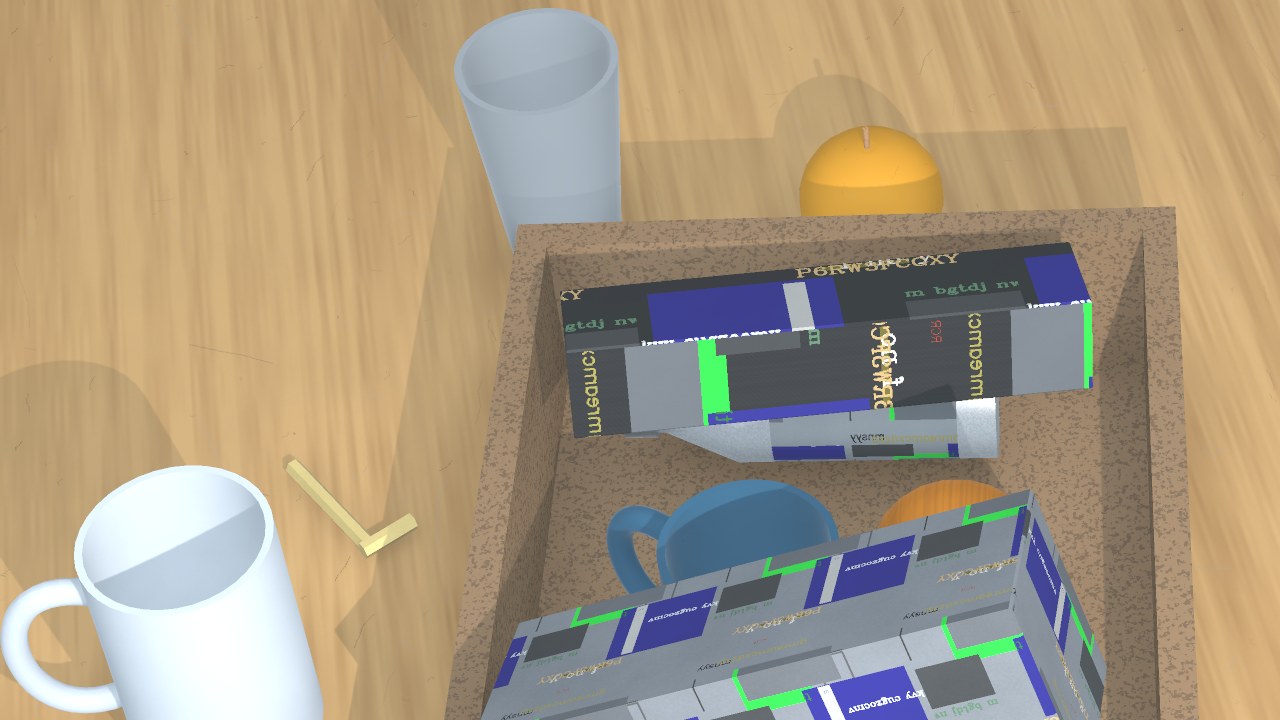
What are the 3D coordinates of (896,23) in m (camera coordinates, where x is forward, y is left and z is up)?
(1.559, -0.116, 0.152)

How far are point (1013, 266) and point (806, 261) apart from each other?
9.6cm

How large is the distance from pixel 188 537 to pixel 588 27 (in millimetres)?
287

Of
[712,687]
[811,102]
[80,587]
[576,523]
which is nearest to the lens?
[712,687]

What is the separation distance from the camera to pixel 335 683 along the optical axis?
4.327 feet

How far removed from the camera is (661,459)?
137.9cm

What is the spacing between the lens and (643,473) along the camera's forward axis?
1.38m

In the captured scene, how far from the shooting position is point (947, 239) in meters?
1.35

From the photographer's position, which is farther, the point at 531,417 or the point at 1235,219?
the point at 1235,219

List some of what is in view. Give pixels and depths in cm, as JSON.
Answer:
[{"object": "hex key", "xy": [346, 518], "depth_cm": 137.1}, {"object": "cup", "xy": [554, 143], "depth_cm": 139.9}]

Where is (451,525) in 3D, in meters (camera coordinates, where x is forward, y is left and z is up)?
(1.371, 0.075, -0.066)

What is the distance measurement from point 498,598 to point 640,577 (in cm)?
6.9

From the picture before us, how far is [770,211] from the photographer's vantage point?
148.0 centimetres

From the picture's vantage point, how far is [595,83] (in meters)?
1.44

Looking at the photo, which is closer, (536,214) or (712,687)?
(712,687)

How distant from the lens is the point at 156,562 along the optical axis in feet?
4.23

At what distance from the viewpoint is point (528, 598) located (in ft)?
4.29

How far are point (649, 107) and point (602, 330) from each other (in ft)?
0.89
